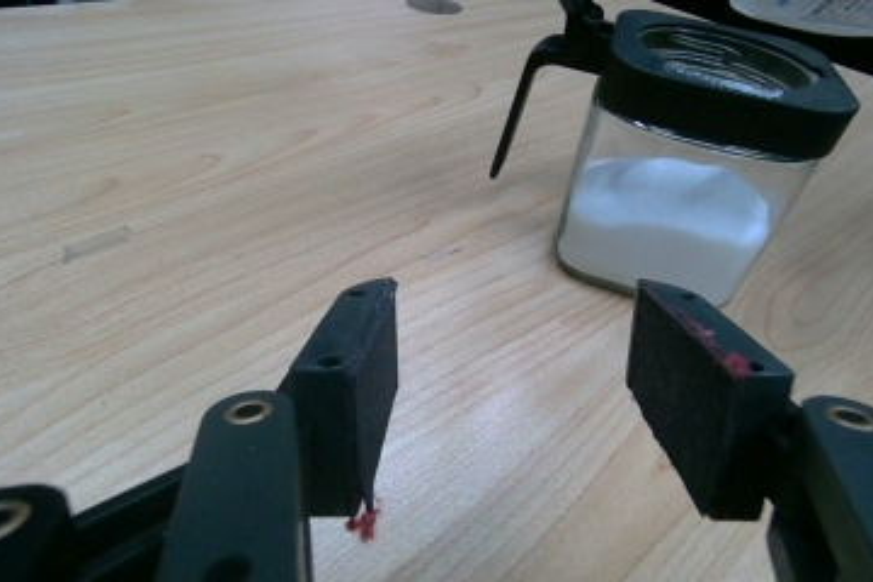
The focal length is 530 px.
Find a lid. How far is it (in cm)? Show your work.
Location: (728, 86)
Edges: (606, 61), (855, 113)
Span in the image = √((855 − 606)² + (113 − 61)²) = 254 px
Physical span ≈ 7.0 cm
Depth = focal length × physical span / span in the image = 530 × 7.0 / 254 = 14.6 cm
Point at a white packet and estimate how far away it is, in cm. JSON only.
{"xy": [854, 23], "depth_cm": 18.4}
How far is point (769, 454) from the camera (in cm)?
6.9
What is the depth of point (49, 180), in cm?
21.3
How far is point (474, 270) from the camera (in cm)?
20.3
